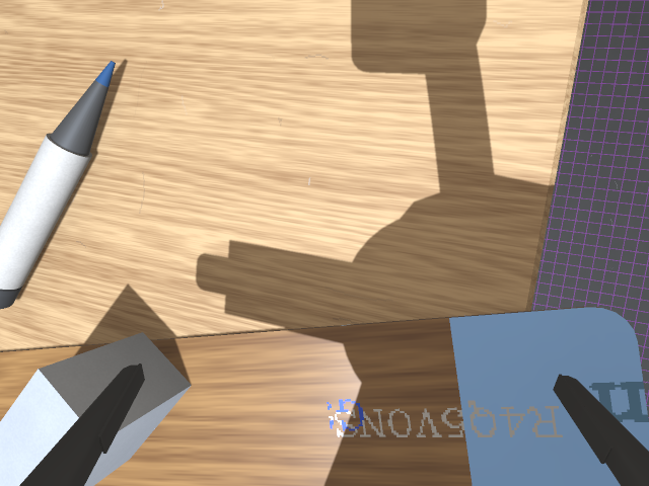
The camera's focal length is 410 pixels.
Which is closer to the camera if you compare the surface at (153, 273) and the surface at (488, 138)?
The surface at (488, 138) is closer to the camera.
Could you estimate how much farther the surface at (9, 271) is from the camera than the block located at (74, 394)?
44 mm.
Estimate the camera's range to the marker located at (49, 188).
Looks like 158 mm.
